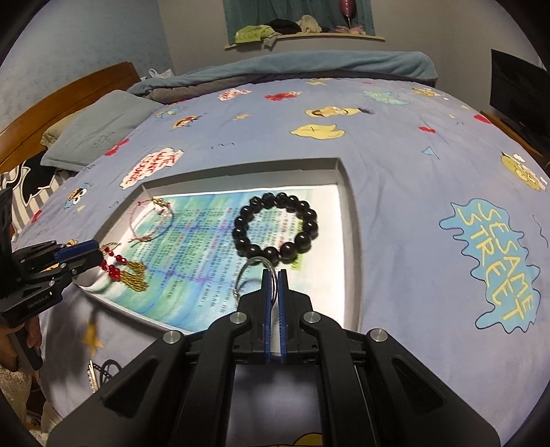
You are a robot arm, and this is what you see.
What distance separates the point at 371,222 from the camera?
It's roughly 18.0 cm from the lens.

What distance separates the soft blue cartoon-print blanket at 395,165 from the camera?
It's roughly 23.6 cm from the lens.

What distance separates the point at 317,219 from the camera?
It's roughly 18.9 cm from the lens.

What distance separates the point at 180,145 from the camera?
It's roughly 45.6 cm from the lens.

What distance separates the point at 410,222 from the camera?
It's roughly 17.0 cm from the lens.

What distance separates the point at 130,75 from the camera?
It's roughly 112.3 cm from the lens.

